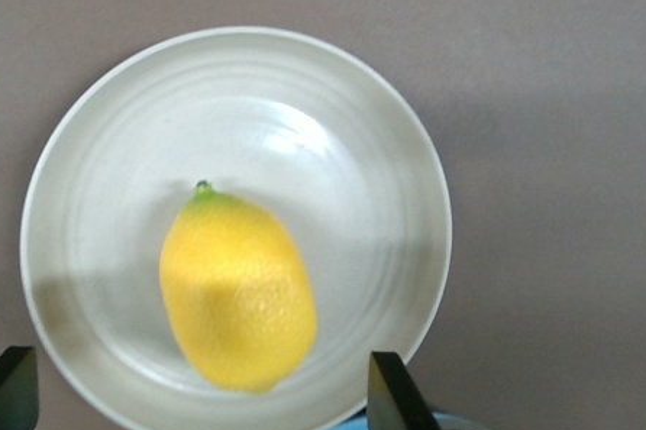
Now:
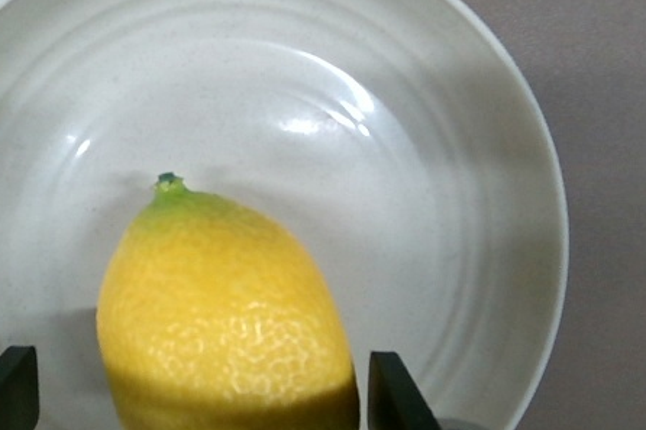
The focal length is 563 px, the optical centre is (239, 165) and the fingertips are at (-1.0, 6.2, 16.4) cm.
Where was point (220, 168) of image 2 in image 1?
[233, 178]
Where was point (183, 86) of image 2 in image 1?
[210, 125]
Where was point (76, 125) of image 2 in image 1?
[141, 149]
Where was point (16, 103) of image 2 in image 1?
[106, 135]
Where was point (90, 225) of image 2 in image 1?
[149, 212]
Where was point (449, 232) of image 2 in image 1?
[380, 222]
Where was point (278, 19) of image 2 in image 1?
[271, 84]
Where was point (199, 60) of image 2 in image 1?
[220, 109]
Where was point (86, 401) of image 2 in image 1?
[140, 324]
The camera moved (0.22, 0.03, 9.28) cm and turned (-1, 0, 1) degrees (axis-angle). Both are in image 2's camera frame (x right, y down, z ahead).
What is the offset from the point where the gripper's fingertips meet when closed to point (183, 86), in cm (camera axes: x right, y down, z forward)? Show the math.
Same point in image 1: (210, 125)
Lens distortion: small
Corrected for the turn = (210, 125) rotated by (1, 0, -1) degrees = (209, 116)
Shift in y = 116 − 86 = 30 px
Pixels from centre = 116 − 165 = -49 px
Depth = (focal length × move down − pixels from centre × move ahead) / shift = (563 × 0.03 − (-49) × 9.28) / 30 = (16.89 − (-454.72)) / 30 = 471.61 / 30 = 15.7 cm
Right of the camera = (x − centre x) × depth / focal length = (183 − 239) × 15.7 / 563 = -1.6 cm
Down from the camera = (y − centre y) × depth / focal length = (86 − 165) × 15.7 / 563 = -2.2 cm
From the fingertips = (right, down, depth) − fingertips = (-1.6, -2.2, 15.7) − (-1.0, 6.2, 16.4) = (-0.6, -8.4, -0.7) cm
Between the fingers? no
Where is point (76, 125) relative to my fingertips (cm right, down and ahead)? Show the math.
Same point in image 1: (141, 149)
Lens distortion: small
Corrected for the turn = (141, 149) rotated by (1, 0, -1) degrees = (141, 141)
Shift in x = 141 − 76 = 65 px
Pixels from centre = 141 − 239 = -98 px
Depth = (focal length × move right − pixels from centre × move ahead) / shift = (563 × 0.22 − (-98) × 9.28) / 65 = (123.86 − (-909.44)) / 65 = 1033.3 / 65 = 15.9 cm
Right of the camera = (x − centre x) × depth / focal length = (76 − 239) × 15.9 / 563 = -4.6 cm
Down from the camera = (y − centre y) × depth / focal length = (125 − 165) × 15.9 / 563 = -1.1 cm
From the fingertips = (right, down, depth) − fingertips = (-4.6, -1.1, 15.9) − (-1.0, 6.2, 16.4) = (-3.6, -7.3, -0.5) cm
Between the fingers? no
